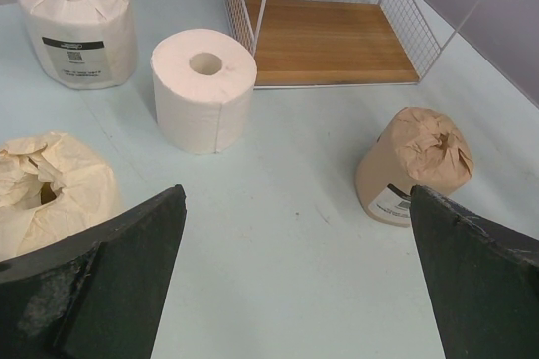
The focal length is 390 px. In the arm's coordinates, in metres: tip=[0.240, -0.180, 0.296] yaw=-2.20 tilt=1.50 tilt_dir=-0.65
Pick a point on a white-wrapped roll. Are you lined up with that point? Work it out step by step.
White-wrapped roll: at (49, 188)
Where the gripper would land if lowered vertically: (225, 330)
Offset right in the picture ≈ -0.163 m
Offset up in the picture ≈ 0.085 m
Picture right, in the arm's axes = (cos(yaw), sin(yaw)) = (cos(-2.20), sin(-2.20)) = (-0.589, -0.808)
Picture up, in the arm's axes = (-sin(yaw), cos(yaw)) = (0.808, -0.589)
Move = offset right × picture right + offset up × picture up = -0.163 × (-0.589, -0.808) + 0.085 × (0.808, -0.589) = (0.165, 0.082) m
Target = tip + move = (0.240, -0.180) + (0.165, 0.082) = (0.405, -0.098) m
Distance to move = √(0.165² + 0.082²) = 0.184 m
Lined up (within 0.02 m)? 0.184 ≥ 0.02, so no
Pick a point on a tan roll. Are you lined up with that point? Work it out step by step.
Tan roll: at (421, 149)
Where the gripper would land if lowered vertically: (225, 330)
Offset right in the picture ≈ 0.176 m
Offset up in the picture ≈ 0.163 m
Picture right, in the arm's axes = (cos(yaw), sin(yaw)) = (cos(-2.20), sin(-2.20)) = (-0.589, -0.808)
Picture up, in the arm's axes = (-sin(yaw), cos(yaw)) = (0.808, -0.589)
Move = offset right × picture right + offset up × picture up = 0.176 × (-0.589, -0.808) + 0.163 × (0.808, -0.589) = (0.028, -0.238) m
Target = tip + move = (0.240, -0.180) + (0.028, -0.238) = (0.268, -0.418) m
Distance to move = √(0.028² + (-0.238)²) = 0.240 m
Lined up (within 0.02 m)? 0.240 ≥ 0.02, so no
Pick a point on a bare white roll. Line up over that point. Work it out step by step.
Bare white roll: at (204, 72)
Where the gripper would land if lowered vertically: (225, 330)
Offset right in the picture ≈ -0.059 m
Offset up in the picture ≈ 0.258 m
Picture right, in the arm's axes = (cos(yaw), sin(yaw)) = (cos(-2.20), sin(-2.20)) = (-0.589, -0.808)
Picture up, in the arm's axes = (-sin(yaw), cos(yaw)) = (0.808, -0.589)
Move = offset right × picture right + offset up × picture up = -0.059 × (-0.589, -0.808) + 0.258 × (0.808, -0.589) = (0.243, -0.104) m
Target = tip + move = (0.240, -0.180) + (0.243, -0.104) = (0.483, -0.284) m
Distance to move = √(0.243² + (-0.104)²) = 0.264 m
Already lined up (within 0.02 m)? 0.264 ≥ 0.02, so no
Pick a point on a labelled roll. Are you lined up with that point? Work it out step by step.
Labelled roll: at (76, 8)
Where the gripper would land if lowered vertically: (225, 330)
Offset right in the picture ≈ -0.197 m
Offset up in the picture ≈ 0.283 m
Picture right, in the arm's axes = (cos(yaw), sin(yaw)) = (cos(-2.20), sin(-2.20)) = (-0.589, -0.808)
Picture up, in the arm's axes = (-sin(yaw), cos(yaw)) = (0.808, -0.589)
Move = offset right × picture right + offset up × picture up = -0.197 × (-0.589, -0.808) + 0.283 × (0.808, -0.589) = (0.345, -0.008) m
Target = tip + move = (0.240, -0.180) + (0.345, -0.008) = (0.585, -0.188) m
Distance to move = √(0.345² + (-0.008)²) = 0.345 m
Lined up (within 0.02 m)? 0.345 ≥ 0.02, so no
